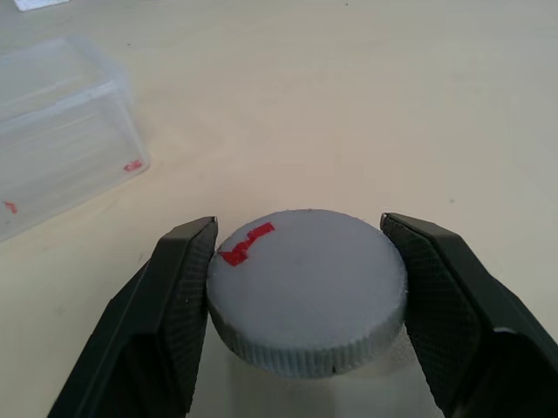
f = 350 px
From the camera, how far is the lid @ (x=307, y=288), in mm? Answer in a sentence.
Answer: In camera coordinates, the lid @ (x=307, y=288) has a depth of 75 mm.
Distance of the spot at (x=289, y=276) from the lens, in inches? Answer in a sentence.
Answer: The range from the camera to the spot at (x=289, y=276) is 3.1 in.
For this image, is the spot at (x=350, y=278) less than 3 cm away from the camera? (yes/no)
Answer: No.
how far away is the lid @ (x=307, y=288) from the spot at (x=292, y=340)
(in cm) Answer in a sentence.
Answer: The spot at (x=292, y=340) and the lid @ (x=307, y=288) sit about 1.3 cm from each other.
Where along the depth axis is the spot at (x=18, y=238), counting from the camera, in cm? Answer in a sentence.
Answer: The distance from the camera to the spot at (x=18, y=238) is 16.2 cm.
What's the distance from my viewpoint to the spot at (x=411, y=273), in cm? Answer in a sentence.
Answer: From the viewpoint of this photo, the spot at (x=411, y=273) is 8.0 cm away.
